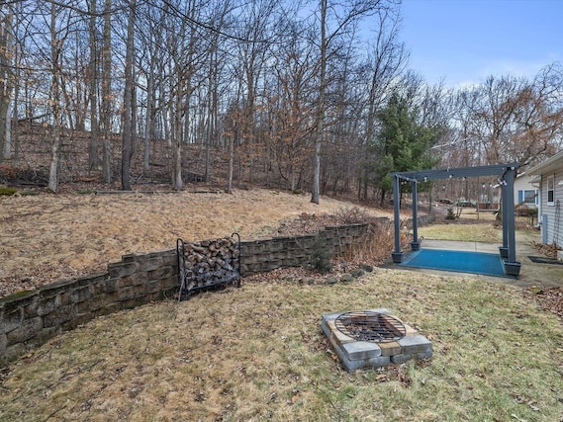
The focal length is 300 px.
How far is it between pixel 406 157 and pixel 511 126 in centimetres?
479

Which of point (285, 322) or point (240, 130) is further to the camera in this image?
point (240, 130)

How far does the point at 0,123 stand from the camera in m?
8.66

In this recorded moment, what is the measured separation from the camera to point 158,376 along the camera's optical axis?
8.28 feet

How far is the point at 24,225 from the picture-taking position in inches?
191

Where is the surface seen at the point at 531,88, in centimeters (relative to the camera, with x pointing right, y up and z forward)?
(1079, 529, 1257)

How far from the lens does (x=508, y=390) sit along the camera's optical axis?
7.42ft

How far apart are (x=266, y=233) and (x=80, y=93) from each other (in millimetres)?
5967

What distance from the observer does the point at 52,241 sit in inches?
177

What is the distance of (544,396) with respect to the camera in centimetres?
219

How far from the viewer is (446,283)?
5004 millimetres

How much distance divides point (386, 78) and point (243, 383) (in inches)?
807

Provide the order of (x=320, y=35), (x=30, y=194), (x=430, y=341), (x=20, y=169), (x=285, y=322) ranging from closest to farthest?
(x=430, y=341) < (x=285, y=322) < (x=30, y=194) < (x=20, y=169) < (x=320, y=35)

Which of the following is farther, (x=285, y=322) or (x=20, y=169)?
(x=20, y=169)

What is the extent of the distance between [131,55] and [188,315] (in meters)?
8.74

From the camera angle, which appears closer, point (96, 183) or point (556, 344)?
point (556, 344)

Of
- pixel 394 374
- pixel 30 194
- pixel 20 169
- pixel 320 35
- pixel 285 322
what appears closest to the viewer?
pixel 394 374

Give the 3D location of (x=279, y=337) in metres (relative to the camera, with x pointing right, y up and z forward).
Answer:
(-0.02, -1.34, 3.14)

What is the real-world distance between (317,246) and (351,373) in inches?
125

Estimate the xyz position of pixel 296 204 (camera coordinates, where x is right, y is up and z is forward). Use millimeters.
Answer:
(564, 263, 11110)

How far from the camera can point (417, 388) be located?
2.29m

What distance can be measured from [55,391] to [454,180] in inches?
1528

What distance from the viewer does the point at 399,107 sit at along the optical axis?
17.2 meters
